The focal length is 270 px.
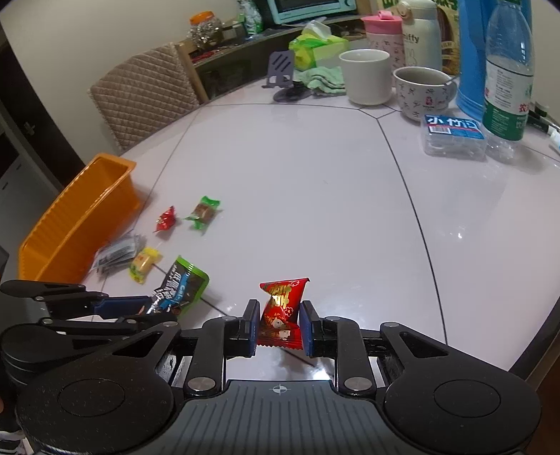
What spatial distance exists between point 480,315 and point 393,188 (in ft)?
0.533

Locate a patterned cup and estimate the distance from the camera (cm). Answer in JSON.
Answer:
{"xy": [421, 90], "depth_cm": 28.5}

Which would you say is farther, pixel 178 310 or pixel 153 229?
pixel 153 229

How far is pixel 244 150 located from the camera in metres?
0.398

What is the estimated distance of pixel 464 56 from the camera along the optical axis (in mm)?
279

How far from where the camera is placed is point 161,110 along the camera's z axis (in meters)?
1.038

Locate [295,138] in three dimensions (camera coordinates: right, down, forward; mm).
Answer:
(23, -132, 382)

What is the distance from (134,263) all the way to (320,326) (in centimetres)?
26.7

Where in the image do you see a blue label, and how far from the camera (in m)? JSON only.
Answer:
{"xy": [453, 131], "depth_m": 0.261}

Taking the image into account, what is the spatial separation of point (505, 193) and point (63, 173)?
356.6cm

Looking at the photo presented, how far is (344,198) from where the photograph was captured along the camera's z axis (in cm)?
28.1

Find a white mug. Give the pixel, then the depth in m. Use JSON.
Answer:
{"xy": [368, 81], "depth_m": 0.355}

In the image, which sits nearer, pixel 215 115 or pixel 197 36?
pixel 215 115

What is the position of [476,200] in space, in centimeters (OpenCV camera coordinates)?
(21.2, -3.2, 23.1)

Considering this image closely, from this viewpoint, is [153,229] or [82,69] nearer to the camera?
[153,229]

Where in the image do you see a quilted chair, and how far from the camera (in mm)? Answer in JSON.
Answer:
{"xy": [144, 99], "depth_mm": 976}

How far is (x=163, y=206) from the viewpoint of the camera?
0.364 meters

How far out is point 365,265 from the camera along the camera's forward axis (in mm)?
225

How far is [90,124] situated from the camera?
1.093 m

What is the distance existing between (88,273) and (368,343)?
401 mm

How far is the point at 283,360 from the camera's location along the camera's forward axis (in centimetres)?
19.1

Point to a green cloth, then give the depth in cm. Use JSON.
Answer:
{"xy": [323, 79], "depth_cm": 43.7}

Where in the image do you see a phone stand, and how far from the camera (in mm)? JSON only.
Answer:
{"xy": [281, 76], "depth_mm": 449}
